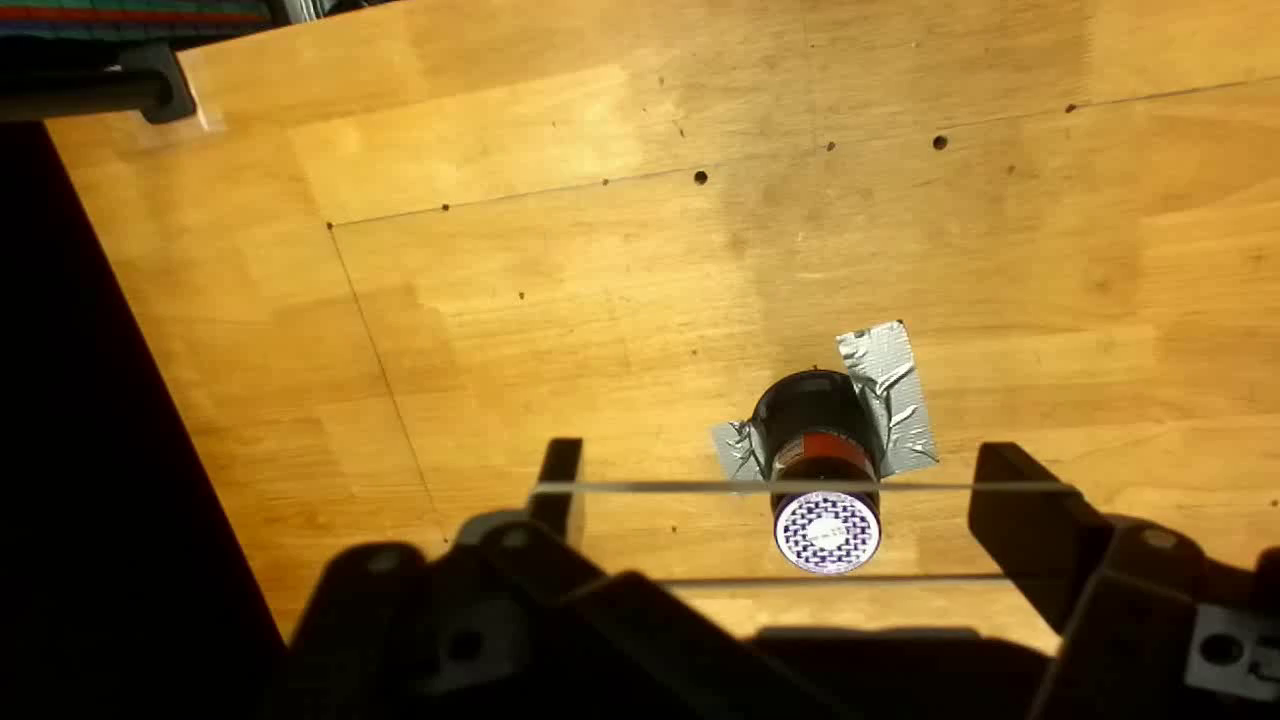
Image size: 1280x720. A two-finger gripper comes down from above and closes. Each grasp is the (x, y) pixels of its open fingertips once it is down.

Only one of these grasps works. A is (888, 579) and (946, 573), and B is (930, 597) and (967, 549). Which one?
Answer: B

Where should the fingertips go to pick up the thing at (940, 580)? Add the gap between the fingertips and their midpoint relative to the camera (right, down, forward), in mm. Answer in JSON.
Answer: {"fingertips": [[920, 552], [944, 604]], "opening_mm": 59, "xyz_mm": [244, 181, 618]}

